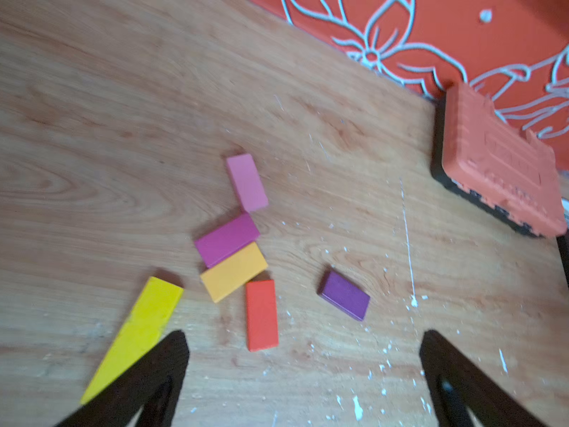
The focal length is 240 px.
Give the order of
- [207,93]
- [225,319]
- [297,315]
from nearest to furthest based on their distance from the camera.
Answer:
[225,319], [297,315], [207,93]

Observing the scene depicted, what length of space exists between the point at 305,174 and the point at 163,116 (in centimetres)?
17.6

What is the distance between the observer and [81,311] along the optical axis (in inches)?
8.35

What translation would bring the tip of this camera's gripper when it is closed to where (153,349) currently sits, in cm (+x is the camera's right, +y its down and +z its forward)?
(-5.1, -0.5, -1.1)

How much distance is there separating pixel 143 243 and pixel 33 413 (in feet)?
0.418

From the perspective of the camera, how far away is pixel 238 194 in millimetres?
267

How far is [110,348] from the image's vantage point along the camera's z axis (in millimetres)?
200

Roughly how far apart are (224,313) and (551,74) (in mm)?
644

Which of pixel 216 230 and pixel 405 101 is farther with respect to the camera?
pixel 405 101

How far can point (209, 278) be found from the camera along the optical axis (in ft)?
0.766

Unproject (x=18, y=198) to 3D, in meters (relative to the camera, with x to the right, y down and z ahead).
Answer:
(-0.224, -0.012, 0.220)

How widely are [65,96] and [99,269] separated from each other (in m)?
0.167

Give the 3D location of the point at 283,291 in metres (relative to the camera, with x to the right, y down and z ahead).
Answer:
(0.000, 0.080, 0.265)

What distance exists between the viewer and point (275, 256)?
0.273 metres

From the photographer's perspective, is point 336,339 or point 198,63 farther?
point 198,63

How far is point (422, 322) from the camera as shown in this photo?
0.307 metres

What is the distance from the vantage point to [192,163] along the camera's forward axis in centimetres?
27.3

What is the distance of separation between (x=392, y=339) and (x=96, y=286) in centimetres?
31.4

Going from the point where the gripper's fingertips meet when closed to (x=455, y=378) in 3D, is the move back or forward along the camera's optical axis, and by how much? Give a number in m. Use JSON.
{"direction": "back", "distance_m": 0.025}

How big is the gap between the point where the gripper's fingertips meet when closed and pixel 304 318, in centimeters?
17.9

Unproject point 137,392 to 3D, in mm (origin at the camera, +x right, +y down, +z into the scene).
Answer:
(-42, 49, 74)

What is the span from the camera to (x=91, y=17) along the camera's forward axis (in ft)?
0.927

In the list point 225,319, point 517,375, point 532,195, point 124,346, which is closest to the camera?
point 124,346

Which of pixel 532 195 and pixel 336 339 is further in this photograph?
pixel 532 195

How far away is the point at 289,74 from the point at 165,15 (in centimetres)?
17.1

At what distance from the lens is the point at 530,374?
13.28 inches

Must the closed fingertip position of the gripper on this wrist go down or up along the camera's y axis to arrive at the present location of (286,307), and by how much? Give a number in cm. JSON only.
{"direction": "down", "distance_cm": 4.7}
